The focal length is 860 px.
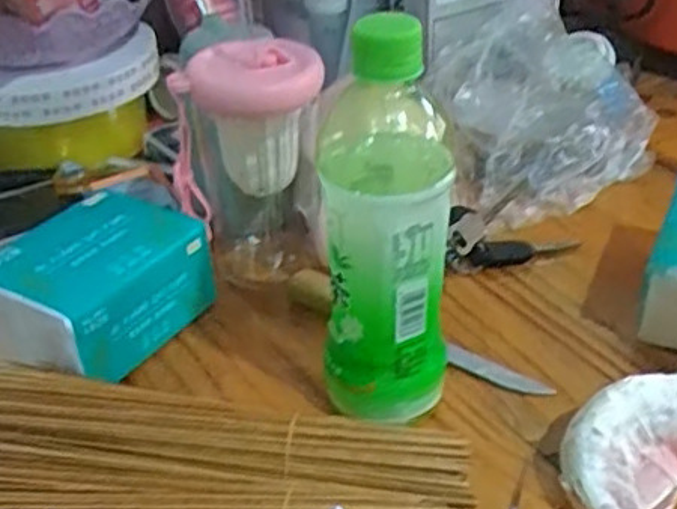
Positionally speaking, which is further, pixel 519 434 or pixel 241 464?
pixel 519 434

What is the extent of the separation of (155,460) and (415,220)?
171 mm

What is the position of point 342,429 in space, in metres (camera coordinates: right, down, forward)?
(0.002, 0.088, 0.425)

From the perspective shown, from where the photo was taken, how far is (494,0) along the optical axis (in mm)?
710

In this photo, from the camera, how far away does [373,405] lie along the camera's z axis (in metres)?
0.450

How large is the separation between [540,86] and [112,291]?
356 millimetres

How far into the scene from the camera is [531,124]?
63.5 cm

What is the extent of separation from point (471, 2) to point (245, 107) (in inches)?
11.46

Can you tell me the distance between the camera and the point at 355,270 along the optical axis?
1.362 feet

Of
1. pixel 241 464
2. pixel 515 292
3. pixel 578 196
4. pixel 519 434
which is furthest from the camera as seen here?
pixel 578 196

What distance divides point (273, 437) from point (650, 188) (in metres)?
0.407

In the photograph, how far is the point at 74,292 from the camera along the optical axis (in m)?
0.479

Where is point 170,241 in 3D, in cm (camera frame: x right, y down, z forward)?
(-10.0, -0.8, 51.5)

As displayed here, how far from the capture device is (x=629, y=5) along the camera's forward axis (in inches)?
32.25

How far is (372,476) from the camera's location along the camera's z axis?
40.3 cm

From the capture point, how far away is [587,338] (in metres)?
0.532

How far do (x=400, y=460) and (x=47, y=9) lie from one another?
0.419 meters

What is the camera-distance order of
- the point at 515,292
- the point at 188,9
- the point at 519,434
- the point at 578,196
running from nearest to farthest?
the point at 519,434
the point at 515,292
the point at 578,196
the point at 188,9

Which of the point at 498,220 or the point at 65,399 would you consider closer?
the point at 65,399

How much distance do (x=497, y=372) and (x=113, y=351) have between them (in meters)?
0.223

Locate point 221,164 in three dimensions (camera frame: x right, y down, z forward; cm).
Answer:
(-7.3, -5.6, 54.2)

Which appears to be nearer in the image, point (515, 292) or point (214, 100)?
point (214, 100)

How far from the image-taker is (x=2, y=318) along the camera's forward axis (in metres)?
0.495
